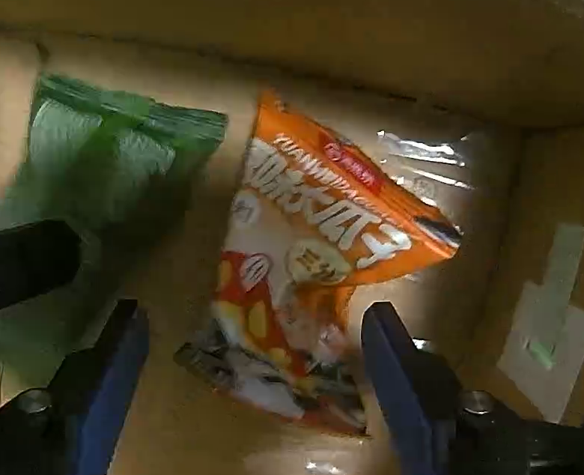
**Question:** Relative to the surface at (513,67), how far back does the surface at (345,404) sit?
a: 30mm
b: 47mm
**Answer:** b: 47mm

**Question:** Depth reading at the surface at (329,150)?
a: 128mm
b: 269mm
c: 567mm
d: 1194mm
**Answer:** a: 128mm

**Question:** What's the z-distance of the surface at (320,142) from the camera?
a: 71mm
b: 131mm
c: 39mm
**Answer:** b: 131mm

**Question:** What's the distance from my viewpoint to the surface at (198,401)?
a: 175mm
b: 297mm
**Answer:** a: 175mm

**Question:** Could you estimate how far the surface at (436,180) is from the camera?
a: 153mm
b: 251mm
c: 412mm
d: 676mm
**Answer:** a: 153mm

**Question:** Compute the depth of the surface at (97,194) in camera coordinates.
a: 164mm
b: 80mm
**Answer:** a: 164mm

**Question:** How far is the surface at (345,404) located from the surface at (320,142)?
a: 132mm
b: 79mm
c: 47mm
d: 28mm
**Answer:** b: 79mm

